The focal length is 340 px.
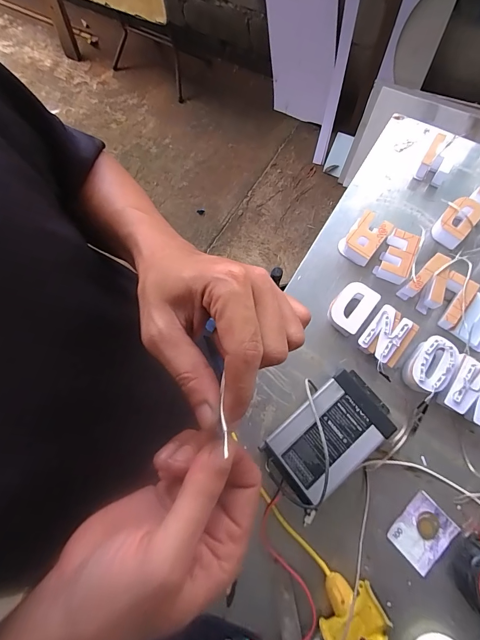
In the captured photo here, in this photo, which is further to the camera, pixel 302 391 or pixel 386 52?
pixel 386 52

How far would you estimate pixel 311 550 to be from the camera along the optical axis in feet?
1.839

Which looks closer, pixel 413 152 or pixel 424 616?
pixel 424 616

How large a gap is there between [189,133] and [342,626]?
187.3 cm

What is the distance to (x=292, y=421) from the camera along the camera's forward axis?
54.7 centimetres

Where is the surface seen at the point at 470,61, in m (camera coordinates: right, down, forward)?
(0.846, -0.946, 1.023)

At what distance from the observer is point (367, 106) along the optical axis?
1288mm

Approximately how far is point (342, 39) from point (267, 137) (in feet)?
1.786

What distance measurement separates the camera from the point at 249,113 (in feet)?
5.436

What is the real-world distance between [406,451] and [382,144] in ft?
1.930

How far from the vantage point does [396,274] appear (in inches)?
22.11

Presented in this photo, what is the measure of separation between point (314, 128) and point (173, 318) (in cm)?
173.4

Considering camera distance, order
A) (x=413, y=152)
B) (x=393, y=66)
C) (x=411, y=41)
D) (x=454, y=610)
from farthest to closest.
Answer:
(x=393, y=66) → (x=411, y=41) → (x=413, y=152) → (x=454, y=610)

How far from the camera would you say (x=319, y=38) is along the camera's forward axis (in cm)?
131.2

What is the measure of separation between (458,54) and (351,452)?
1411mm

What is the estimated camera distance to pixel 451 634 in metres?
0.529

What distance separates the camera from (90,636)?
0.183m

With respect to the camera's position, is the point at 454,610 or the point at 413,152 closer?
the point at 454,610

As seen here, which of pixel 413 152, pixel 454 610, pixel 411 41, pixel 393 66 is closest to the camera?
pixel 454 610

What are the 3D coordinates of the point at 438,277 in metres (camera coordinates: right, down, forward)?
(0.340, -0.079, 0.550)

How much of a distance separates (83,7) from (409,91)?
2.113m

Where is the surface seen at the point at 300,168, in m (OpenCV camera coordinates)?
(0.304, -0.754, 1.531)

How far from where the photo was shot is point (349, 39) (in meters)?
1.246
